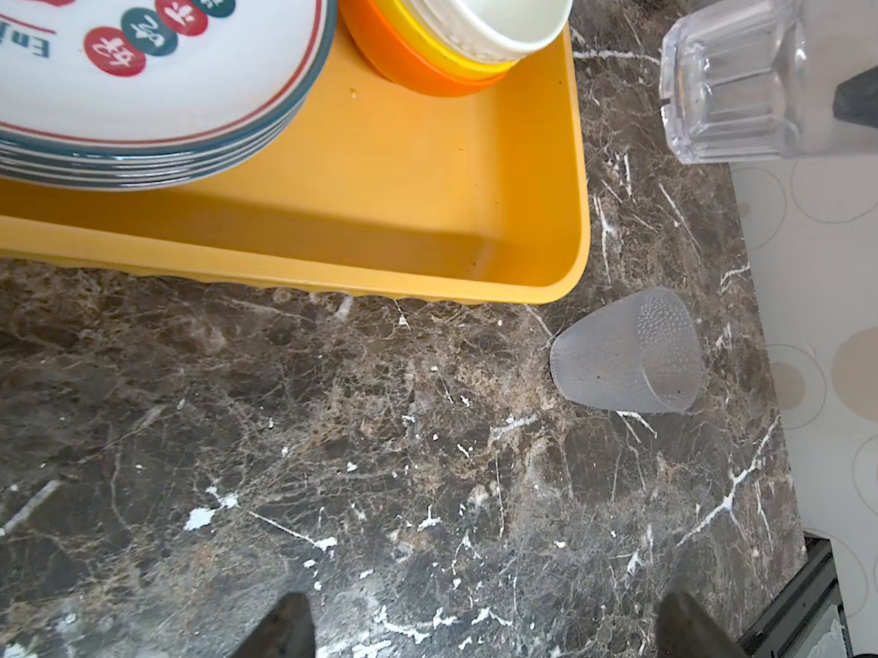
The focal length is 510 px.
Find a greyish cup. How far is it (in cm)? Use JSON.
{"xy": [629, 354], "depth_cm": 29.5}
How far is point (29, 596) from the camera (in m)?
0.172
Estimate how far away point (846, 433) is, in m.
0.607
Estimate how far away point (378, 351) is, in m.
0.272
